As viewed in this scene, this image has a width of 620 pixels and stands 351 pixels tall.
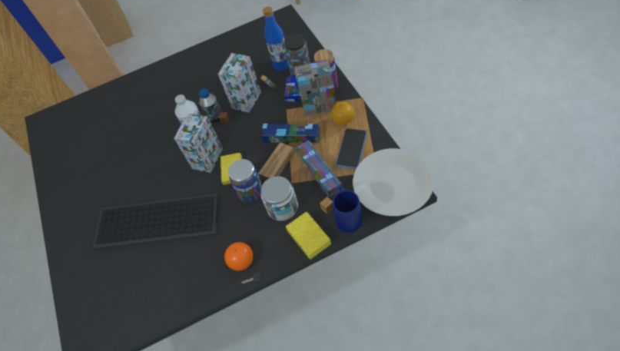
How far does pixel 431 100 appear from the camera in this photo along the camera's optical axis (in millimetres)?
2490

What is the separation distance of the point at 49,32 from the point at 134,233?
1508 millimetres

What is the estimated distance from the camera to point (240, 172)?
133.6cm

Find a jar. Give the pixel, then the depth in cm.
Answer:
[296, 51], 155.7 cm

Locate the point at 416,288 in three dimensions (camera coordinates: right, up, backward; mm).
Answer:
(427, -452, -1975)

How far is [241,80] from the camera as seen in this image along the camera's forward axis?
151.2 cm

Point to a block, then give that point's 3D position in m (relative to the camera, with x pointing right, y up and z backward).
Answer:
[276, 162], at (-0.097, 0.038, -1.447)

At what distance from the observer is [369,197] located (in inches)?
53.69

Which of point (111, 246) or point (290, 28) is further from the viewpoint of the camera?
point (290, 28)

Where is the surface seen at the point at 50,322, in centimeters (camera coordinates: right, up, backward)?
(-111.6, -63.1, -211.9)

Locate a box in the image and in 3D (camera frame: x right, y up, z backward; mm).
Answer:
(316, 87), at (18, 262, -1471)

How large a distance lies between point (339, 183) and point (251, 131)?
1.204ft

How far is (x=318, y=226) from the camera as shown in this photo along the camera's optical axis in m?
1.31

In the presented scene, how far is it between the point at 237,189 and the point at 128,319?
0.44 metres

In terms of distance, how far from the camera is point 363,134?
4.885 ft

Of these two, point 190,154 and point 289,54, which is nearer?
point 190,154

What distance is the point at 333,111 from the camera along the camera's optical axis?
1.50 m

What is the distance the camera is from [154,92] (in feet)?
5.67

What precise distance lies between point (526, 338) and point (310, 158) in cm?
109.6

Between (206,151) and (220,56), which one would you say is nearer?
(206,151)
